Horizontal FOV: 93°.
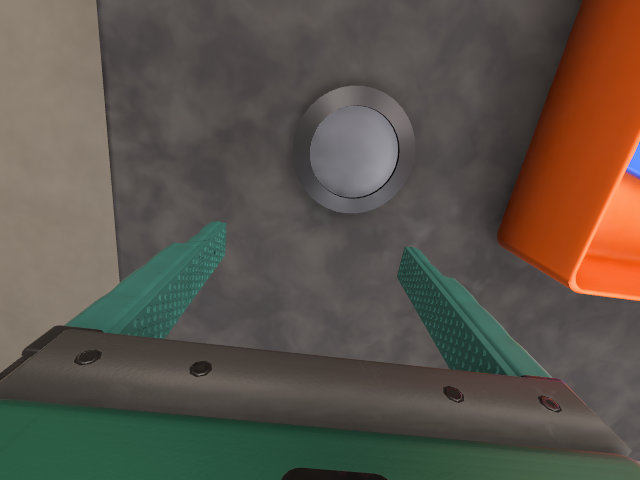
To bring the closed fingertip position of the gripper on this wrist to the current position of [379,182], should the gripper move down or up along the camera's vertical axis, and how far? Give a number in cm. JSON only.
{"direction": "up", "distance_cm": 5.6}

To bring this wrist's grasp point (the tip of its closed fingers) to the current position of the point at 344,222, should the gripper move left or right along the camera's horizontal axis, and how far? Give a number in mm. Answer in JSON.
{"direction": "right", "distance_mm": 26}

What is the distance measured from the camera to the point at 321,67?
23.4 cm

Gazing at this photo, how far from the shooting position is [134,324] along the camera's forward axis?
97mm

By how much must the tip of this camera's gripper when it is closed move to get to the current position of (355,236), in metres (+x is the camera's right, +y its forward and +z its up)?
(0.037, 0.073, 0.011)

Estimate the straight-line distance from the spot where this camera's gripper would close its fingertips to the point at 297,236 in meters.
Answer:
0.07

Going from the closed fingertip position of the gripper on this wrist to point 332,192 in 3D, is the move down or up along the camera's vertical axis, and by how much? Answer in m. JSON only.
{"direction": "up", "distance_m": 0.048}

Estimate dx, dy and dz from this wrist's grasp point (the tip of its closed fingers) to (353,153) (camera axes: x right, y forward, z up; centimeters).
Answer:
(3.1, 3.7, 7.8)

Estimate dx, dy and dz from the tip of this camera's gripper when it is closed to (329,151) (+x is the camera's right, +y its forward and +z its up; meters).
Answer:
(0.011, 0.036, 0.079)

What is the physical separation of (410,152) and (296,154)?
92mm

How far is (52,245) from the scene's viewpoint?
41.53 inches

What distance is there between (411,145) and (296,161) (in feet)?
0.31

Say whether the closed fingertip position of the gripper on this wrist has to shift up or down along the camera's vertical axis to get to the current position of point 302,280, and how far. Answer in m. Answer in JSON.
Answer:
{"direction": "down", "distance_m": 0.032}

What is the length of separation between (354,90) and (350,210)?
9.3 centimetres

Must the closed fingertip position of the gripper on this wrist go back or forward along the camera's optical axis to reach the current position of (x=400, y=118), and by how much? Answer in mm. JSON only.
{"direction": "forward", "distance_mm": 27}

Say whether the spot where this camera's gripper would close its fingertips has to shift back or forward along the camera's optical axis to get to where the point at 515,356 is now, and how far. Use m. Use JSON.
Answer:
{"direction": "back", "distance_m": 0.102}

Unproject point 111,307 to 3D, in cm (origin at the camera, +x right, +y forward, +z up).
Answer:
(-6.8, 9.9, -2.2)

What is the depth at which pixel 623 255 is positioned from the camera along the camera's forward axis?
0.948 ft

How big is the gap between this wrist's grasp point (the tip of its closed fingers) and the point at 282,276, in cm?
9.6

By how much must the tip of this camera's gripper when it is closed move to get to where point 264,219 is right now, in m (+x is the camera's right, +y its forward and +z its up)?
(-0.047, 0.066, 0.026)
